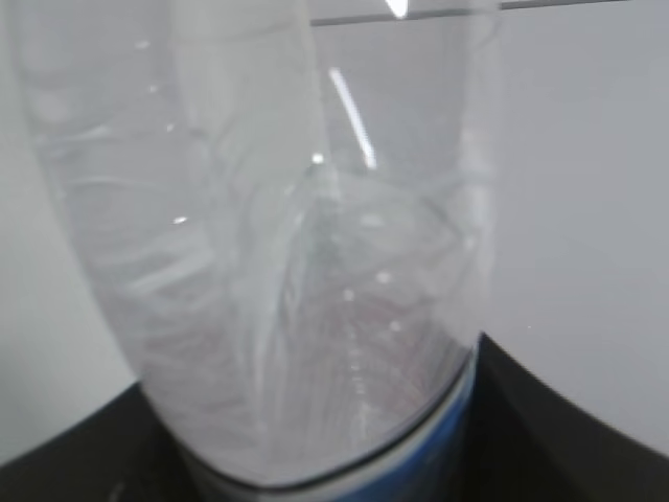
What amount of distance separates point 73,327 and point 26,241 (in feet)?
0.171

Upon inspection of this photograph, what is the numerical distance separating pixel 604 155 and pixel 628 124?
0.020 m

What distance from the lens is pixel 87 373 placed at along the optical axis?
10.76 inches

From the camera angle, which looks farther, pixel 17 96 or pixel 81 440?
pixel 17 96

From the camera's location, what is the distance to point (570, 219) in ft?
0.872

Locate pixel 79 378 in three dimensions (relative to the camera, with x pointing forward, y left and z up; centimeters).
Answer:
(26.8, 13.3, -7.6)

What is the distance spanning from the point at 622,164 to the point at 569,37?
73 mm

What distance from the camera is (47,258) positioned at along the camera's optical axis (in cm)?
25.1

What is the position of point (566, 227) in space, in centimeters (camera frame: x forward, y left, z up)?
(26.5, -11.8, 0.2)

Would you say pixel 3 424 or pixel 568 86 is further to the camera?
pixel 568 86

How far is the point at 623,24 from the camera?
27.1 cm

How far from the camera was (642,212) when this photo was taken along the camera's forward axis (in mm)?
263

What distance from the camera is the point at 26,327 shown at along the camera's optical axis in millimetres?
235

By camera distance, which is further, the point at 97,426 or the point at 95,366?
the point at 95,366

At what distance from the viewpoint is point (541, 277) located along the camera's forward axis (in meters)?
0.261

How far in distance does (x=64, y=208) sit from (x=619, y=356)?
0.286m

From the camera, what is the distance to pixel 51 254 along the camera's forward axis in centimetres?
25.3

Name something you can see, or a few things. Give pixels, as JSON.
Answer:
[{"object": "bottle", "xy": [283, 263]}]
